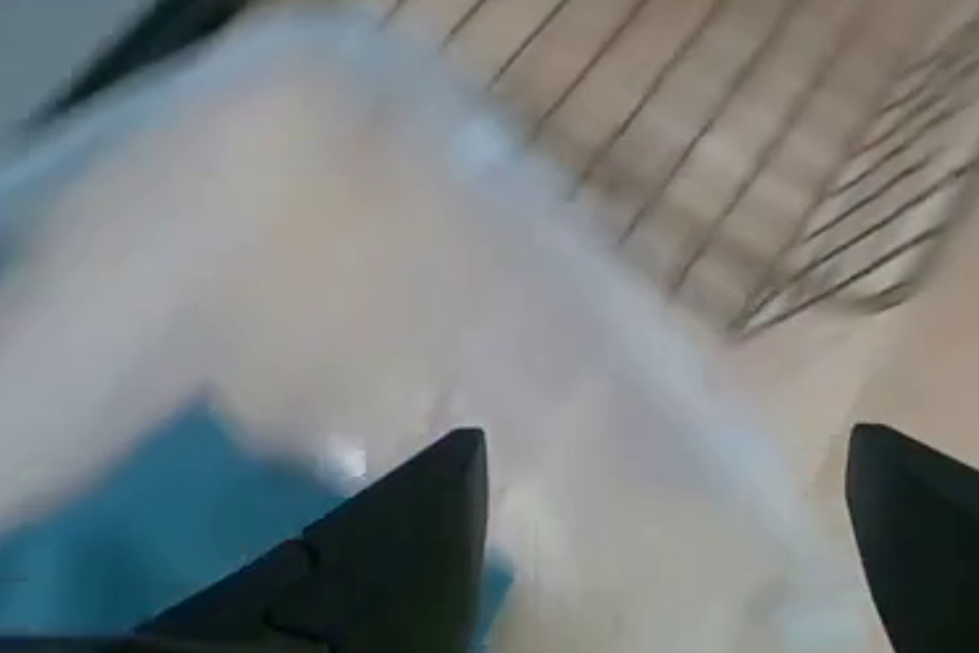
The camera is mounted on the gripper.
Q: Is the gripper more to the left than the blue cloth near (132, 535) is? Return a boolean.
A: False
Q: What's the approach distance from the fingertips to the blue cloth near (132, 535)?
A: ~11.4 cm
